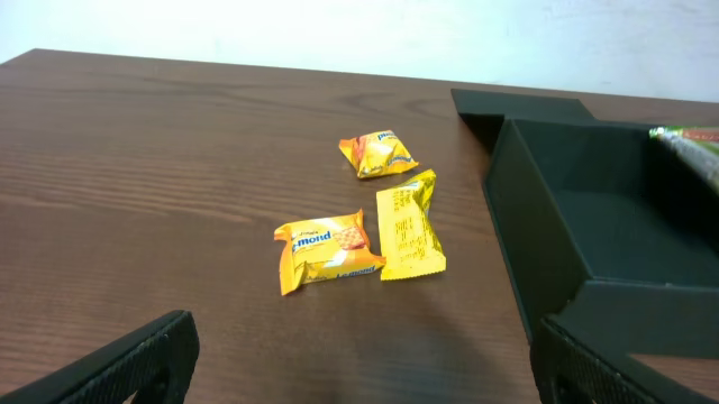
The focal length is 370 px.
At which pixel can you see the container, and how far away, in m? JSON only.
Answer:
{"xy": [584, 226], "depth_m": 0.343}

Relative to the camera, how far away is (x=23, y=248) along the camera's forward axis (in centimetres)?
29.1

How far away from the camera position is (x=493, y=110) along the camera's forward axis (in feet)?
1.689

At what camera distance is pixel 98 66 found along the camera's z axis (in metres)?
0.557

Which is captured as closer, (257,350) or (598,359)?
(598,359)

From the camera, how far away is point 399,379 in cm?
23.2

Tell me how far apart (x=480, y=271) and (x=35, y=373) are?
0.312 metres

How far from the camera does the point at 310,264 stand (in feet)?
0.884

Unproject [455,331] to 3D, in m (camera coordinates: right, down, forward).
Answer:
(0.067, 0.092, 0.259)

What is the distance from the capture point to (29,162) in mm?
374

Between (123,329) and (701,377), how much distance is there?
39.2 cm

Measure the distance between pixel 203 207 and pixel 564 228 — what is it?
29.7cm

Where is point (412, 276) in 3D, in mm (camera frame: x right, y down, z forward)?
(38, 56, 275)

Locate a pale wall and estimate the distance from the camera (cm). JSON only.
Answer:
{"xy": [338, 35], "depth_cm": 56.8}

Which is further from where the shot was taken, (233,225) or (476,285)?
(233,225)

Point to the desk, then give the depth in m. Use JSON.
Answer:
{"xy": [136, 168], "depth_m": 0.376}

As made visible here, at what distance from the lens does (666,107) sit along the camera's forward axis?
0.563 meters

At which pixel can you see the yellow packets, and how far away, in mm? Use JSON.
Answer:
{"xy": [327, 249], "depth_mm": 276}

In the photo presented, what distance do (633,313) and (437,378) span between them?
12.6 centimetres

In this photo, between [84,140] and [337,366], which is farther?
[84,140]

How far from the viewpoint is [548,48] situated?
1.863 ft
